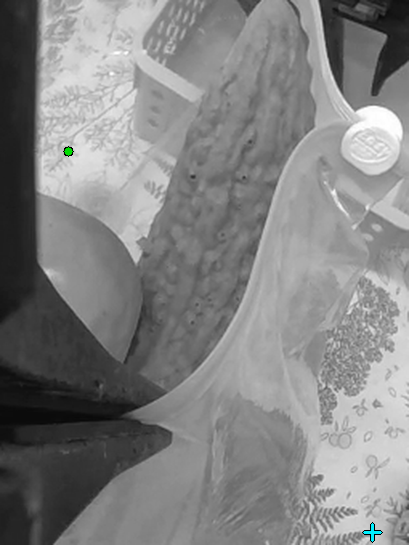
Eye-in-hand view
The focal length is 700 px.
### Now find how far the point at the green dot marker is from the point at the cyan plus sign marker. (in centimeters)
33.0

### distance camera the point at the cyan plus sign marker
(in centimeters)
43.7

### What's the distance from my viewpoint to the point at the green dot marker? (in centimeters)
50.2

